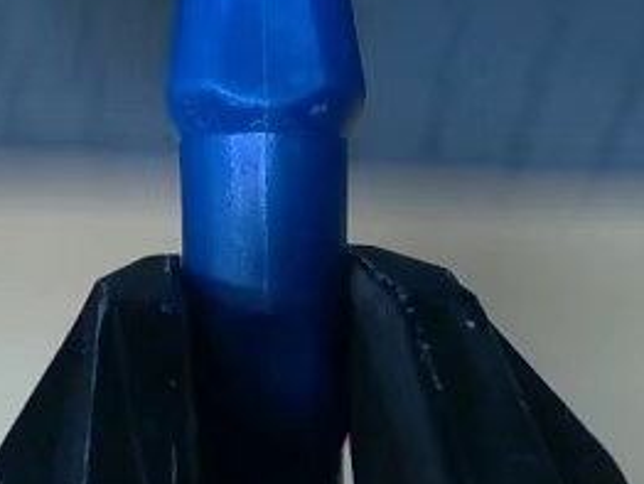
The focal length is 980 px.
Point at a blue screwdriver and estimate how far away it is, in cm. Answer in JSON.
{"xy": [266, 67], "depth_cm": 9.2}
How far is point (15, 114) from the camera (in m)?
0.31
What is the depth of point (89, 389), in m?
0.08
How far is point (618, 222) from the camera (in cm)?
30.2
